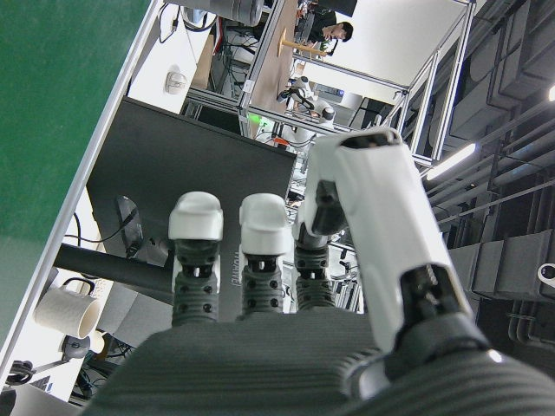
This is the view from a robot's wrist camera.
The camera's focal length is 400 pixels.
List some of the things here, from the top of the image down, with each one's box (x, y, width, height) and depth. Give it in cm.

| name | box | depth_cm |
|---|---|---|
| green board | [0, 0, 149, 347] | 21.3 |
| white computer mouse | [165, 72, 23, 22] | 109.7 |
| black monitor | [88, 98, 207, 223] | 55.1 |
| white mug | [34, 277, 67, 62] | 79.1 |

